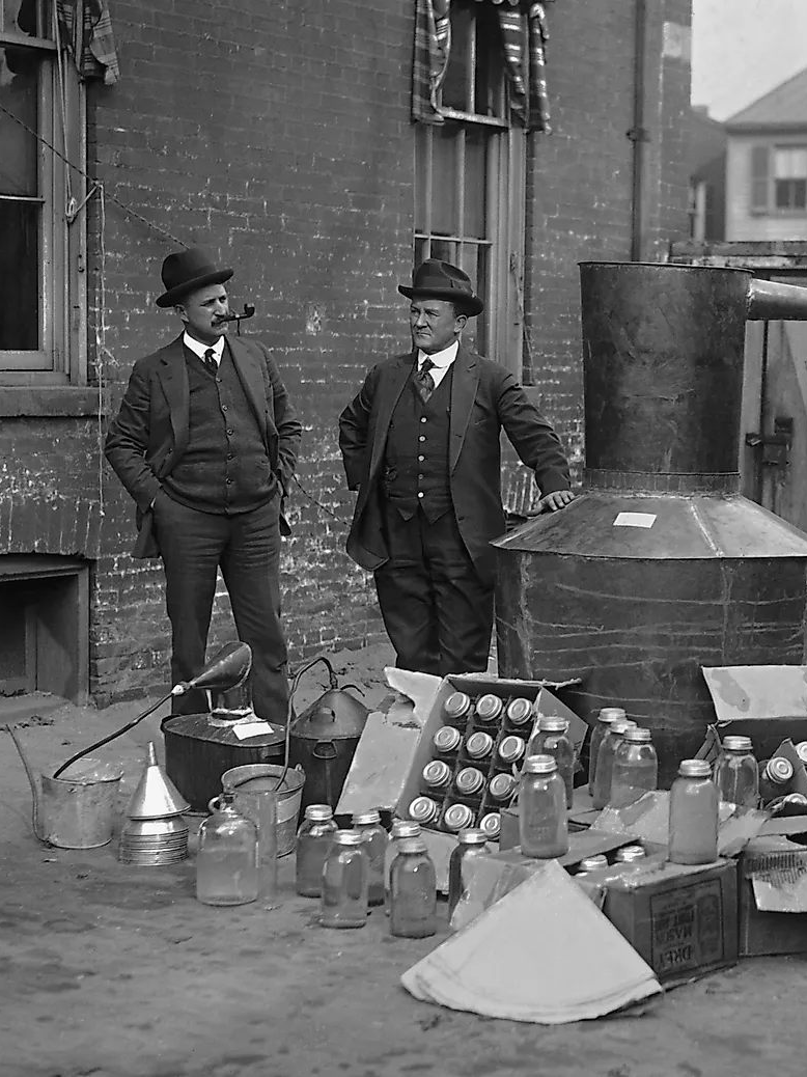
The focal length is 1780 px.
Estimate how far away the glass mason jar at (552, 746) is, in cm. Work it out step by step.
Endpoints: (550, 715), (569, 810)
Actual size ≈ 32.5 cm
Size in the image = √((569 - 550)² + (810 - 715)²) = 97 px
Distance = focal length × actual size / size in the image = 1780 × 32.5 / 97 = 596.4 cm
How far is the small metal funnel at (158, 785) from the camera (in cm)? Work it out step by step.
Endpoints: (152, 741), (152, 819)
Actual size ≈ 27.9 cm
Size in the image = 819 - 741 = 78 px
Distance = focal length × actual size / size in the image = 1780 × 27.9 / 78 = 636.7 cm
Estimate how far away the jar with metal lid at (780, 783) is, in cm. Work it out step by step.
Endpoints: (779, 756), (768, 803)
Actual size ≈ 16.2 cm
Size in the image = √((779 - 768)² + (803 - 756)²) = 48 px
Distance = focal length × actual size / size in the image = 1780 × 16.2 / 48 = 600.8 cm
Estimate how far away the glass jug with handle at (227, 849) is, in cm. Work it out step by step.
Endpoints: (227, 792), (227, 907)
Actual size ≈ 37.4 cm
Size in the image = 907 - 792 = 115 px
Distance = focal length × actual size / size in the image = 1780 × 37.4 / 115 = 578.9 cm
